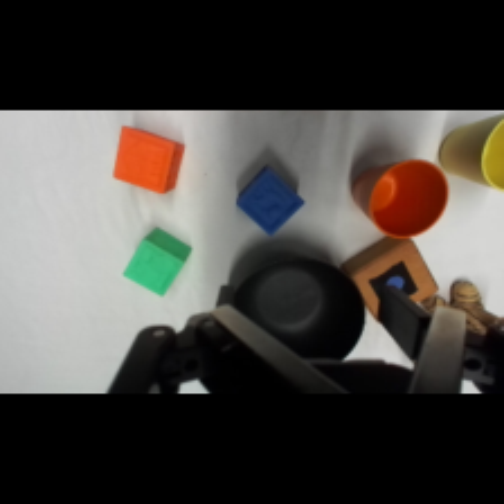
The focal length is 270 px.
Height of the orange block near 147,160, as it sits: 2.2 in
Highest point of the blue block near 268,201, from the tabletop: 2.1 in
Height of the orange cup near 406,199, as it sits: 3.1 in
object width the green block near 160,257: 2.1 in
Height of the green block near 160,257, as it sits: 2.1 in
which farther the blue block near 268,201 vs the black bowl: the black bowl
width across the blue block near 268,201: 2.3 in
